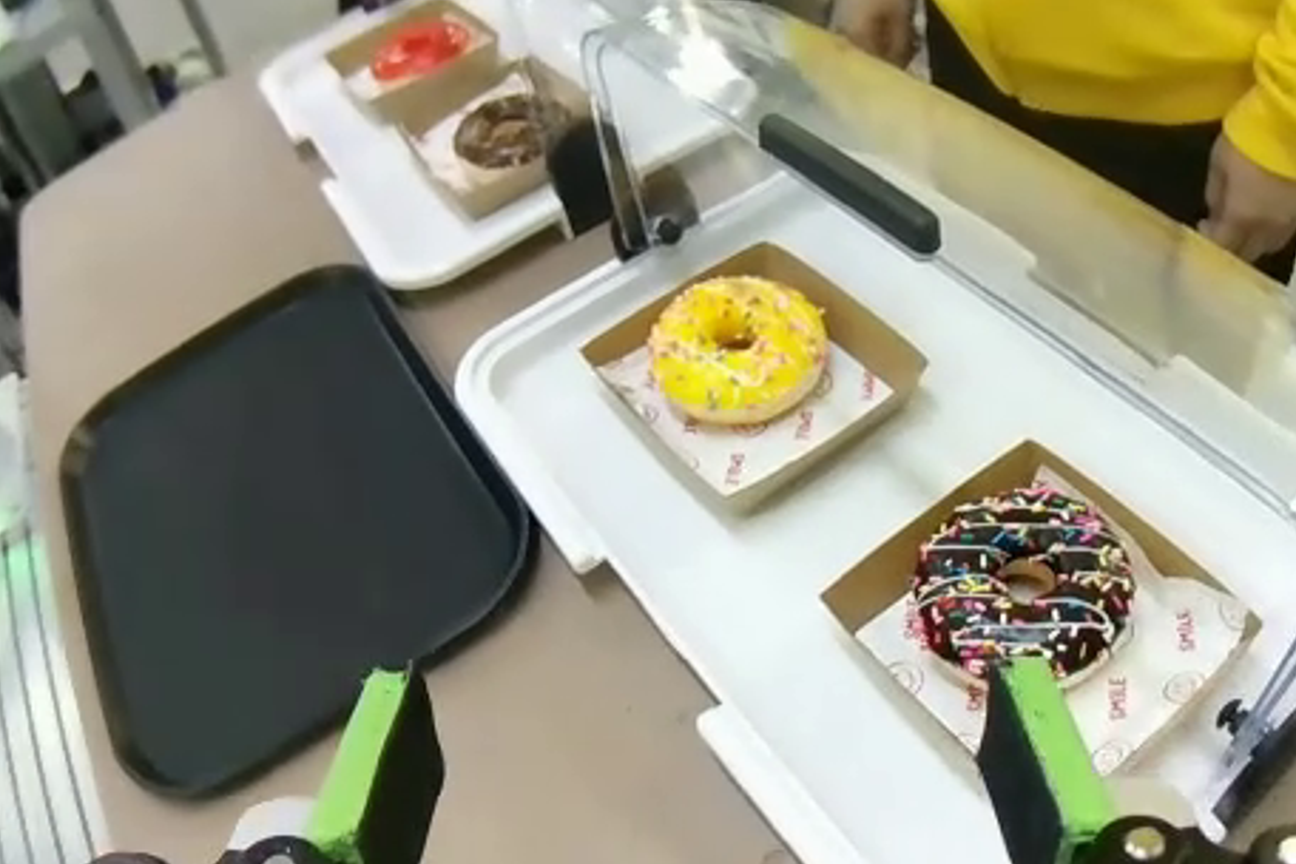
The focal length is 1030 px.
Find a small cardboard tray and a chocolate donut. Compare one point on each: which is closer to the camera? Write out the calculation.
Small cardboard tray: pixel (737, 467), depth: about 51.2 cm
Chocolate donut: pixel (1047, 541), depth: about 42.2 cm
Depths: 42.2 < 51.2
Closer: chocolate donut
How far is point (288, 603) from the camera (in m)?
0.50
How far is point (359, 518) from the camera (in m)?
0.53
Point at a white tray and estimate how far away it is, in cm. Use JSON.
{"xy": [871, 794], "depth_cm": 39.1}
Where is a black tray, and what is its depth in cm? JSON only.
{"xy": [291, 518], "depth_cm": 54.1}
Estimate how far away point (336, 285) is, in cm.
68.1
